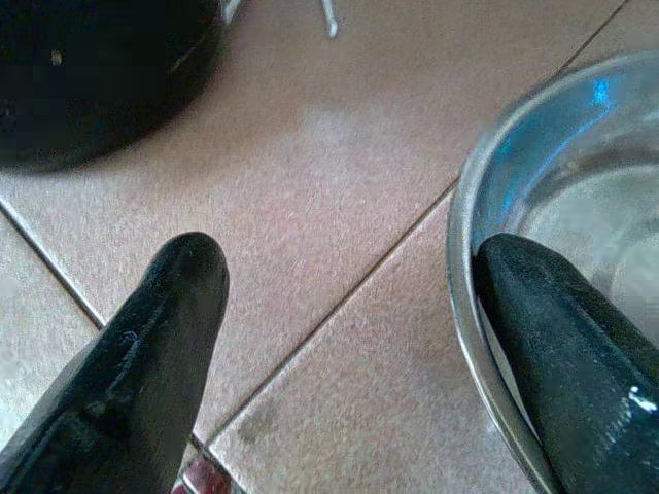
The spot at [144, 198] from the spot at [226, 273], distance (cm)? Just the number.

7

Roughly how far is the spot at [279, 94] from the spot at [326, 32] in the actual scene (cm)? Just the number.

4

What is the Euclidean distance between the spot at [471, 329] and the spot at [211, 37] (cm)? Just the number.

14

From this vantage point, how far off is the spot at [471, 329] (cm)? Just the number.

9

What's the range from the camera to the spot at [279, 94] (cm)? Just the number.

17

What is the distance between the camera and the spot at [211, 37] (cm)? Just the number.

16

What distance separates the spot at [326, 32] from the camera (cm)? Just the number.

19

What is the depth separation between the spot at [226, 273] and the spot at [144, 198], the farther of the two (cm)? Just the number.

6

